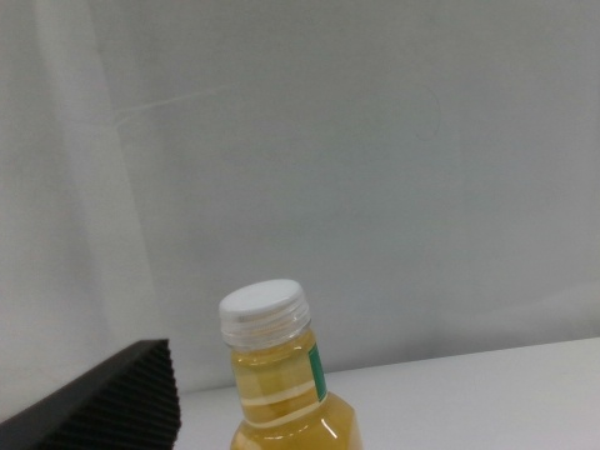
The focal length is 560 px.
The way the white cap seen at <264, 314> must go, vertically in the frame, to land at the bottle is down.
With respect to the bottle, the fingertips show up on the right side of the frame.
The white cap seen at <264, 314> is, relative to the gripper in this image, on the left.
